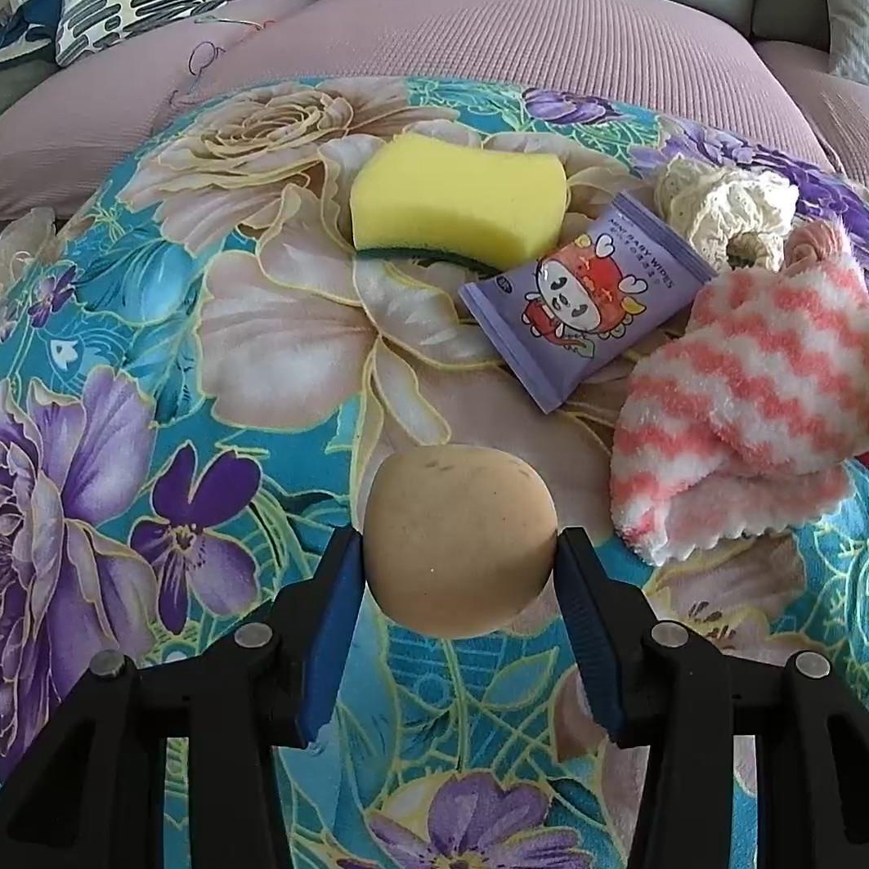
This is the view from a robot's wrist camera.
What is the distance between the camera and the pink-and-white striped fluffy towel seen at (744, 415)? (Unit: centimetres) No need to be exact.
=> The camera is 14 centimetres from the pink-and-white striped fluffy towel seen at (744, 415).
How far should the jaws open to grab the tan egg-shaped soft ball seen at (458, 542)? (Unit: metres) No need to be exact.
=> Best guess: 0.04 metres.
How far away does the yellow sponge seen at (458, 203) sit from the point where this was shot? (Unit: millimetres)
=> Estimated at 207 millimetres.
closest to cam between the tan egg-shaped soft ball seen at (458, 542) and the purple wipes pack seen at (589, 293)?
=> Looks like the tan egg-shaped soft ball.
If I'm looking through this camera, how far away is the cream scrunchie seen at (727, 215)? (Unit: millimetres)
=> Somewhere near 204 millimetres.
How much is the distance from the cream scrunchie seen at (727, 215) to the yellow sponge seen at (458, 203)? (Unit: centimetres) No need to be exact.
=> About 13 centimetres.
